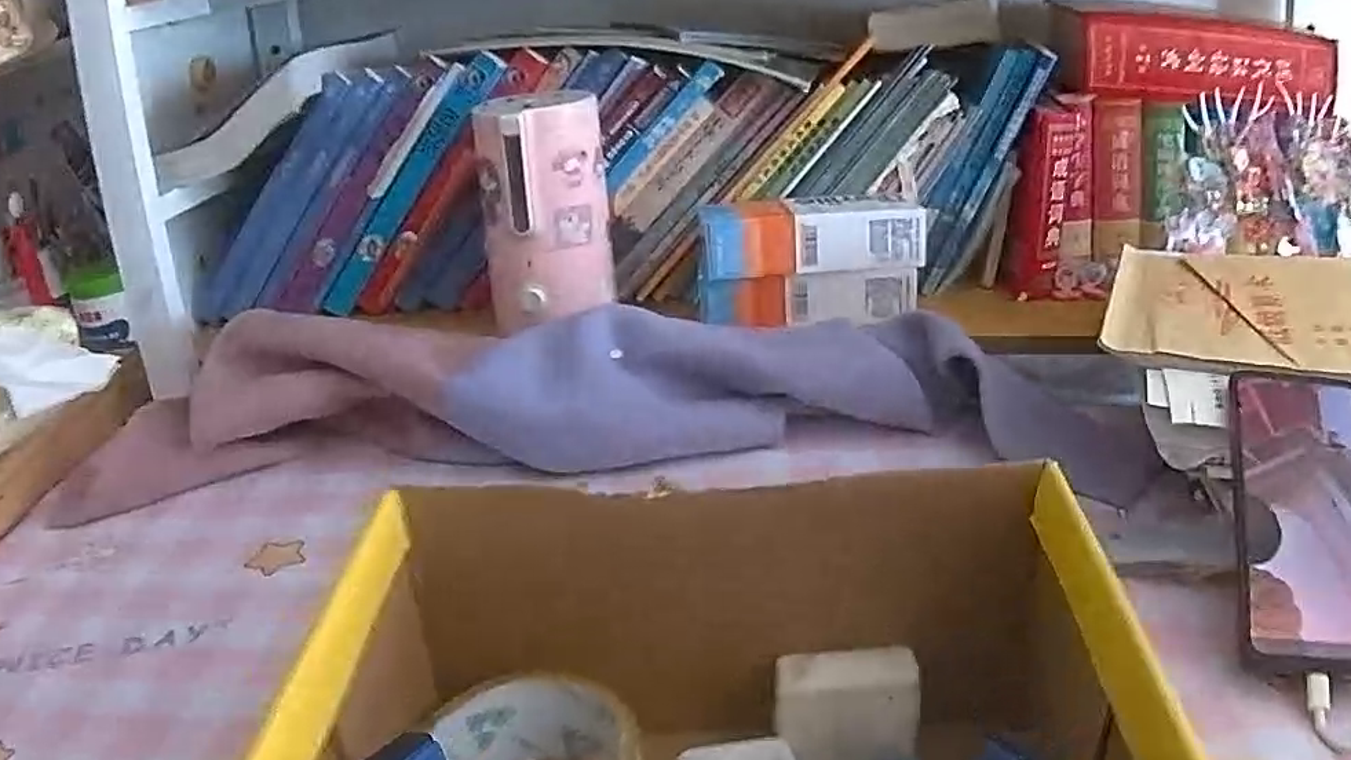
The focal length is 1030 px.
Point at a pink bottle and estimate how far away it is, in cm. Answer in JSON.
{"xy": [547, 243], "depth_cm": 63.7}
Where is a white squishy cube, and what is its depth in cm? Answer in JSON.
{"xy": [846, 708], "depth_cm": 36.3}
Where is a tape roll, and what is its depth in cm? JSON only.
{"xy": [517, 720], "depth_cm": 38.5}
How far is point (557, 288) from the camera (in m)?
0.66
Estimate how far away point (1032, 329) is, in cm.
67.2
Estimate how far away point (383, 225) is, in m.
0.72
